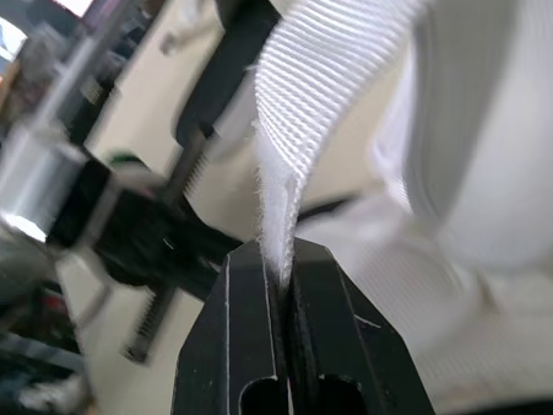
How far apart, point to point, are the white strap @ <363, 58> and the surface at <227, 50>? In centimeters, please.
33.4

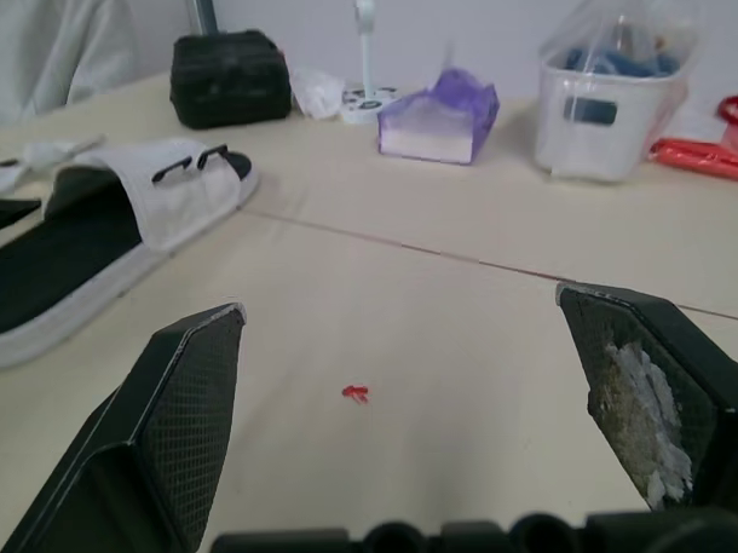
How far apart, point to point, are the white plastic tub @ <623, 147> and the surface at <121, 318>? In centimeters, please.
39.1

